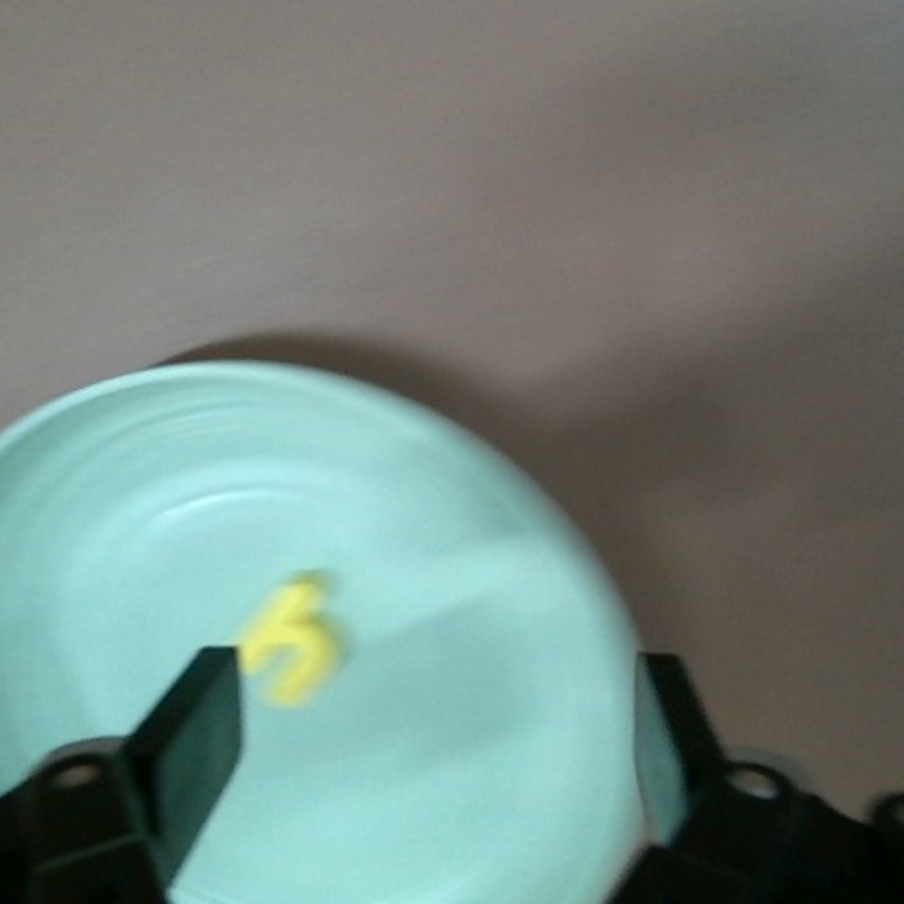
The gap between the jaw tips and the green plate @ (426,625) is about 0.071 m.
